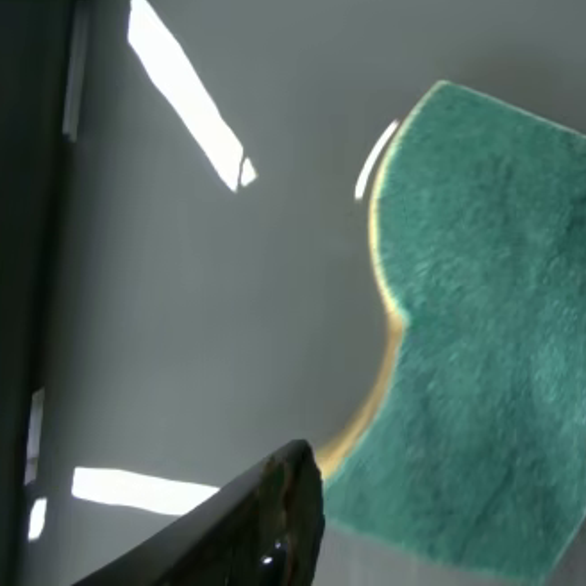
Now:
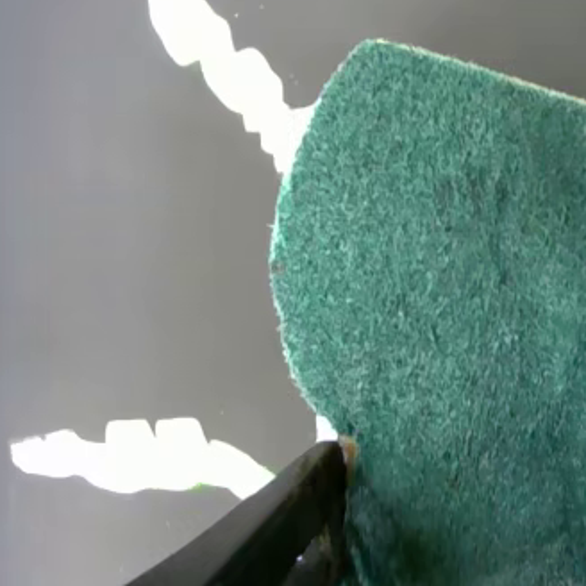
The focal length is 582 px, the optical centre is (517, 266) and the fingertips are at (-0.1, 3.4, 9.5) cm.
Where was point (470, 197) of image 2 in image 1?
[492, 171]
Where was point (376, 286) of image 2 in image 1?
[438, 216]
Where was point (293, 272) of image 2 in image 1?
[391, 205]
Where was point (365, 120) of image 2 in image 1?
[440, 124]
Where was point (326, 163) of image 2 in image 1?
[417, 145]
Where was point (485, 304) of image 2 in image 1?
[495, 233]
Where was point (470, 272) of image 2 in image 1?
[489, 213]
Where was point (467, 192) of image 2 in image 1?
[491, 168]
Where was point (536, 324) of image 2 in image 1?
[523, 247]
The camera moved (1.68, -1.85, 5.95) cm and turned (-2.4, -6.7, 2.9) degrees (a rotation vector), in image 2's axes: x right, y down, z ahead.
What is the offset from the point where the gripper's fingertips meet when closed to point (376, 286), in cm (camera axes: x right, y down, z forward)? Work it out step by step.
Same point in image 1: (438, 216)
Lens distortion: small
Corrected for the turn = (438, 216) rotated by (2.4, 6.7, -2.9) degrees = (503, 194)
Shift in x = 503 - 376 = 127 px
Pixels from centre = 503 - 517 = -14 px
Depth = (focal length * move right - pixels from centre * move ahead) / shift = (582 * 1.68 - (-14) * 5.95) / 127 = (977.76 - (-83.3)) / 127 = 1061.06 / 127 = 8.4 cm
Right of the camera = (x - centre x) * depth / focal length = (376 - 517) * 8.4 / 582 = -2.0 cm
Down from the camera = (y - centre y) * depth / focal length = (286 - 266) * 8.4 / 582 = 0.3 cm
From the fingertips = (right, down, depth) - fingertips = (-2.0, 0.3, 8.4) - (-0.1, 3.4, 9.5) = (-1.9, -3.1, -1.1) cm
Would closing now pinch that exact spot? no
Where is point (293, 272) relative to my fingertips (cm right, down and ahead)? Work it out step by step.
Same point in image 1: (391, 205)
Lens distortion: small
Corrected for the turn = (391, 205) rotated by (2.4, 6.7, -2.9) degrees = (457, 186)
Shift in x = 457 - 293 = 164 px
Pixels from centre = 457 - 517 = -60 px
Depth = (focal length * move right - pixels from centre * move ahead) / shift = (582 * 1.68 - (-60) * 5.95) / 164 = (977.76 - (-357)) / 164 = 1334.76 / 164 = 8.1 cm
Right of the camera = (x - centre x) * depth / focal length = (293 - 517) * 8.1 / 582 = -3.1 cm
Down from the camera = (y - centre y) * depth / focal length = (272 - 266) * 8.1 / 582 = 0.1 cm
From the fingertips = (right, down, depth) - fingertips = (-3.1, 0.1, 8.1) - (-0.1, 3.4, 9.5) = (-3.0, -3.3, -1.4) cm
Would closing now pinch that exact spot? no
